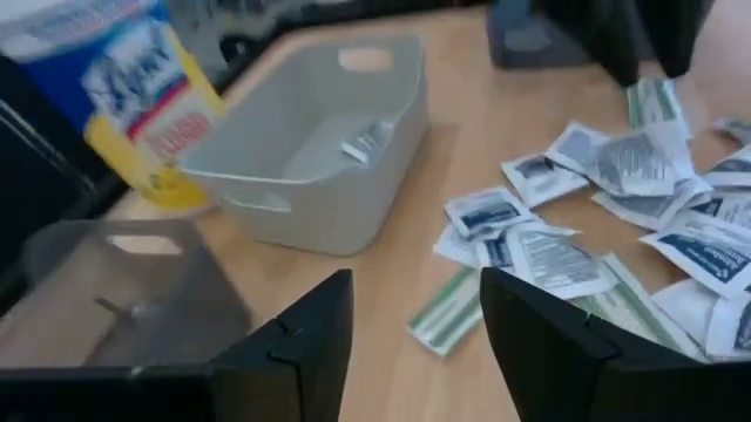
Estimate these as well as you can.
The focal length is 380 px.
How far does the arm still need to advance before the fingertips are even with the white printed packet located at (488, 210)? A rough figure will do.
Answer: 16 cm
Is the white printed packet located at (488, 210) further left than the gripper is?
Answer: no
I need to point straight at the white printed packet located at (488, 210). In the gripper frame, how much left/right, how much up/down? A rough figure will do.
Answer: right 7 cm / down 3 cm
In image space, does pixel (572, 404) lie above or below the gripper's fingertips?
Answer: below
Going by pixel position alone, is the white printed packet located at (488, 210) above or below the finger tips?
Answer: above
